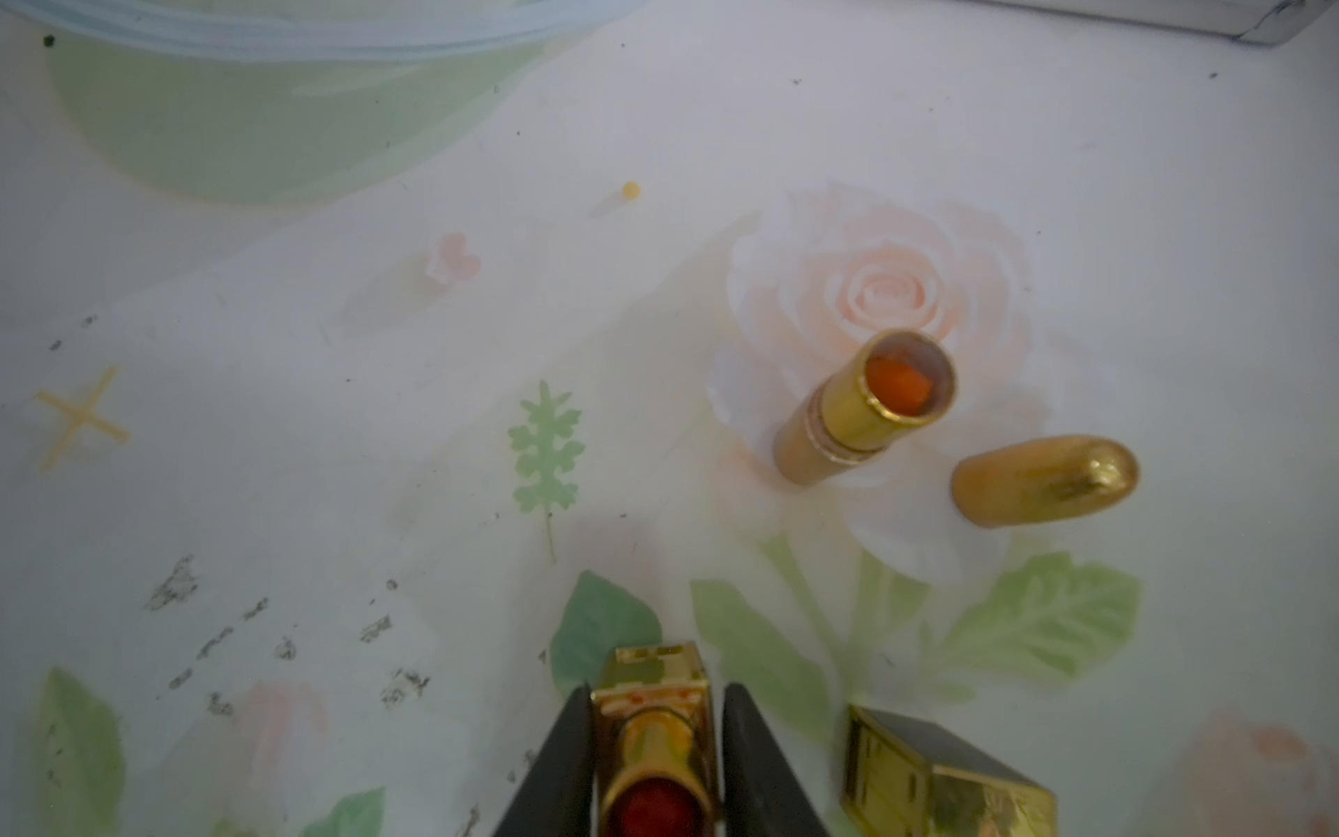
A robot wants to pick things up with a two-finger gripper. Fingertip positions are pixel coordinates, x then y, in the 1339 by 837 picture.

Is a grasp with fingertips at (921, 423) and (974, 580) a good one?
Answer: No

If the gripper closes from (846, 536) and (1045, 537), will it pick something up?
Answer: No

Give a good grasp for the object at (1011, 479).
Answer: [[983, 412], [1031, 569]]

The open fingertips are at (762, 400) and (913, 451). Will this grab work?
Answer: Yes

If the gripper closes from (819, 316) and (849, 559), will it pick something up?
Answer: Yes

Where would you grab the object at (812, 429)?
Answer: [[785, 354], [891, 507]]

